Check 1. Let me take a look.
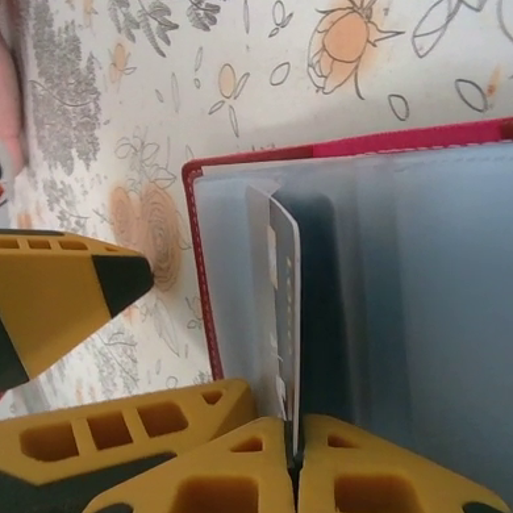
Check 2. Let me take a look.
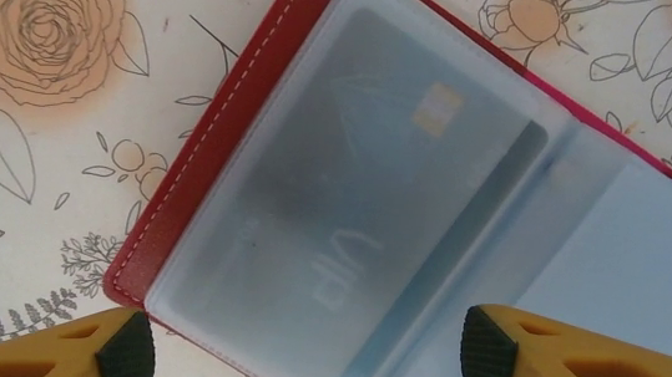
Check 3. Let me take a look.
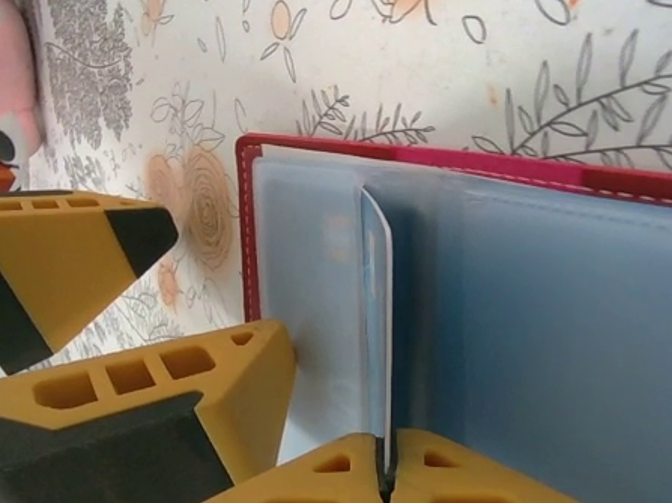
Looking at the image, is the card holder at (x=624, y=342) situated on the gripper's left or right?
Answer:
Horizontally, the card holder at (x=624, y=342) is offset from the gripper to the right.
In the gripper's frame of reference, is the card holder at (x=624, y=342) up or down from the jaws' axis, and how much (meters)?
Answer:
In the tool frame, the up-or-down offset from the tool line to the card holder at (x=624, y=342) is 0.023 m up.
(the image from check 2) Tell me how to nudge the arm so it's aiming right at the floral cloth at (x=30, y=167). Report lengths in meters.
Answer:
To point right at the floral cloth at (x=30, y=167), I need to shift 0.072 m left and 0.013 m up.
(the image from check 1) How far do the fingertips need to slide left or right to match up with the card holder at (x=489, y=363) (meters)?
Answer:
In the left-right direction, the card holder at (x=489, y=363) is displaced from the claw by 0.031 m right.
